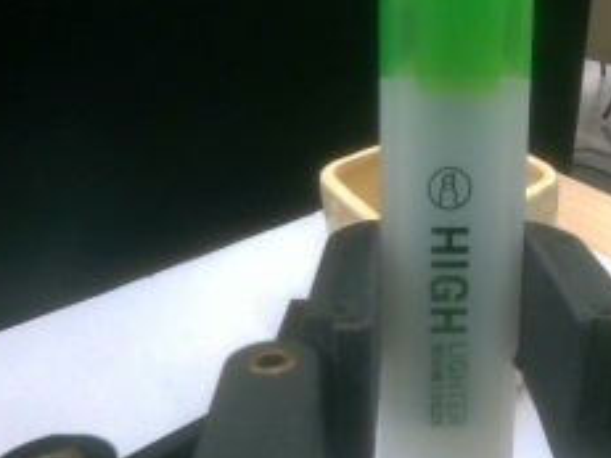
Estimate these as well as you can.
(1) What is the depth value of pixel [493, 213] (centimeters)? A rough figure will do.
Solution: 9
(2) What is the depth value of pixel [400, 379] (centimeters)? A rough figure will do.
Solution: 10
(3) What is the depth value of pixel [588, 117] (centimeters)? A rough figure will do.
Solution: 220
(4) What is the depth value of pixel [3, 340] (centimeters)? A rough figure will do.
Solution: 39
(5) What is the depth value of pixel [554, 141] (centimeters)? A rough figure will do.
Solution: 134
(6) What is the depth value of pixel [540, 210] (centimeters)? A rough figure will do.
Solution: 22
